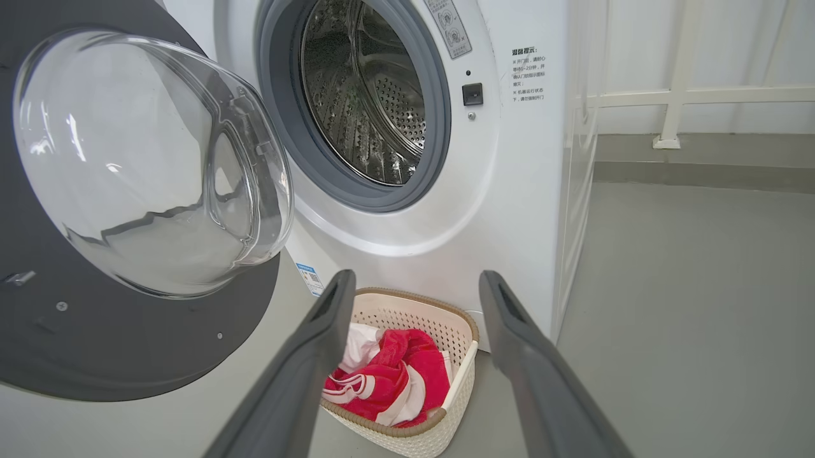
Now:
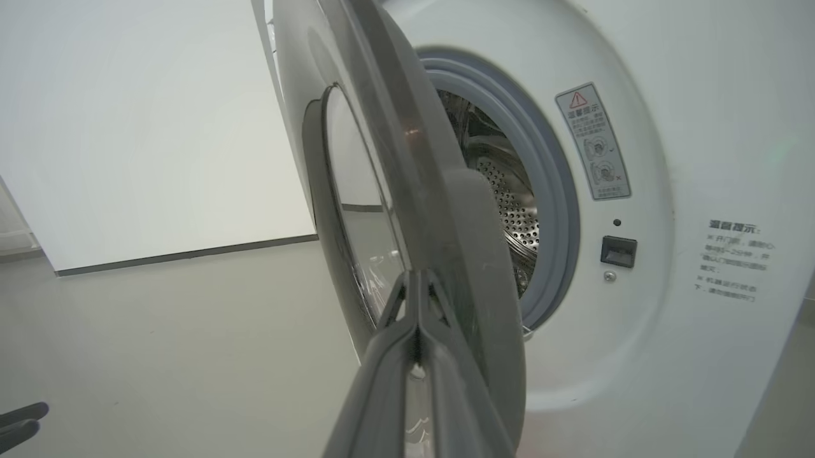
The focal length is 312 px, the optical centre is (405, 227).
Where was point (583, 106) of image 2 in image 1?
out of view
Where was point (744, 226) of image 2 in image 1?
[528, 49]
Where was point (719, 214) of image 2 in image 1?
[515, 44]
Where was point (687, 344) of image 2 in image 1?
[517, 141]
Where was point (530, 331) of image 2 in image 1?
[432, 182]
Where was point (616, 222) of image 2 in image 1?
[467, 73]
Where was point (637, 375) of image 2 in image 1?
[496, 178]
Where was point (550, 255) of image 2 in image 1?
[433, 113]
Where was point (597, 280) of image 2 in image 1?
[465, 120]
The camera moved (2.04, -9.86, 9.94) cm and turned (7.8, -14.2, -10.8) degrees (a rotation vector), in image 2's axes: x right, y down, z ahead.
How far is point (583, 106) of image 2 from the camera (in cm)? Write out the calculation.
Same point in image 1: out of view, so can't triangulate
Depth ≈ 22.3 cm
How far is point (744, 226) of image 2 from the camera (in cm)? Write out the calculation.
Same point in image 1: (528, 49)
Lens distortion: too large to triangulate
Depth ≈ 16.5 cm
